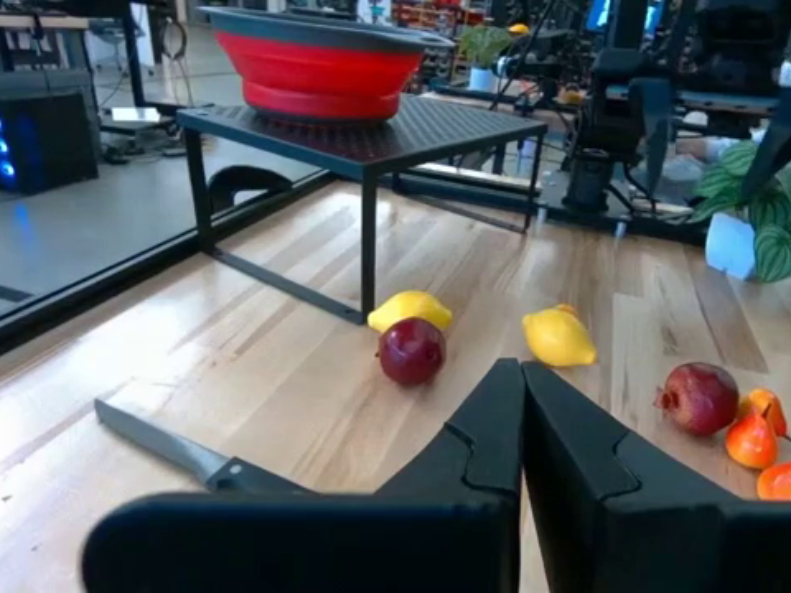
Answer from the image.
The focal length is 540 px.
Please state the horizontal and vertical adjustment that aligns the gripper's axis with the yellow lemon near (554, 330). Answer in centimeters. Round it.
right: 6 centimeters, down: 11 centimeters

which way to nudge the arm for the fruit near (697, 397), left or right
right

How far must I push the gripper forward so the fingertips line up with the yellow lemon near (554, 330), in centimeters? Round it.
29 centimeters

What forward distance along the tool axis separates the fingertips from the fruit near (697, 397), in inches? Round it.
9 inches

